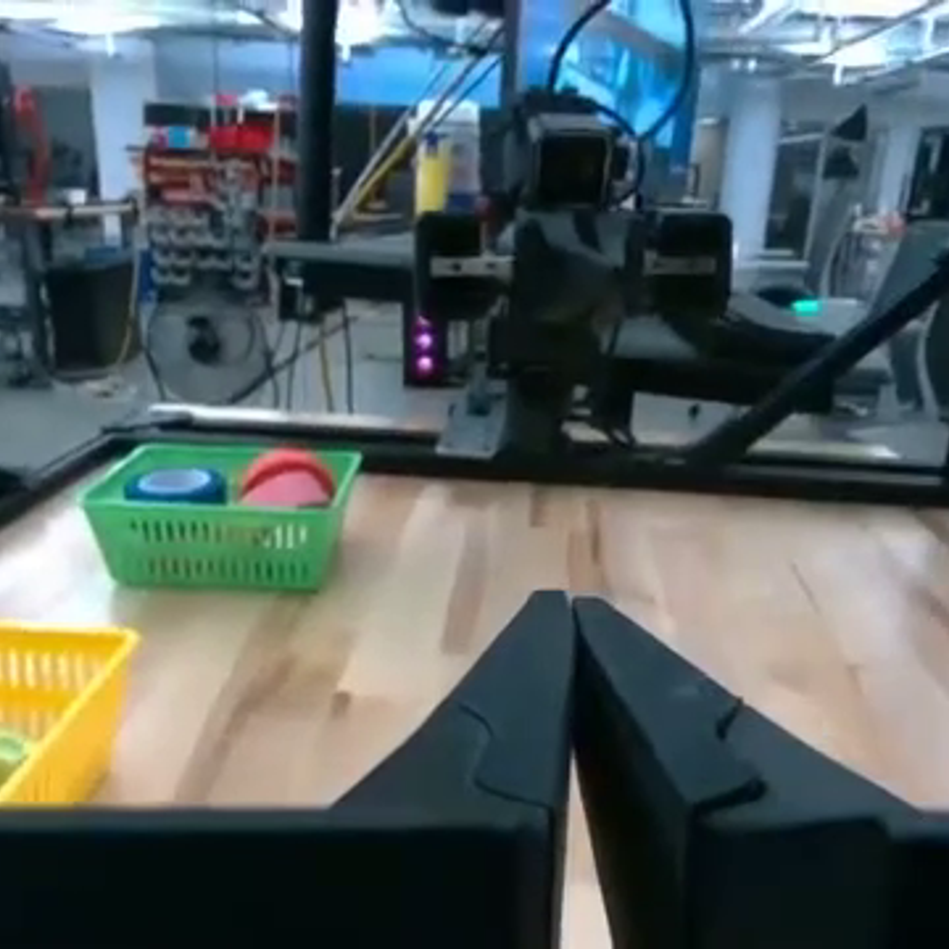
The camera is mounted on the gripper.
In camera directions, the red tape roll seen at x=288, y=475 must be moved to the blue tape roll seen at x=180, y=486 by 56 millimetres to the left, 7 millimetres down and 43 millimetres back.
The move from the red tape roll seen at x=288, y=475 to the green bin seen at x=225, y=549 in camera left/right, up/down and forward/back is 20 millimetres to the left, 43 millimetres down and 70 millimetres back.
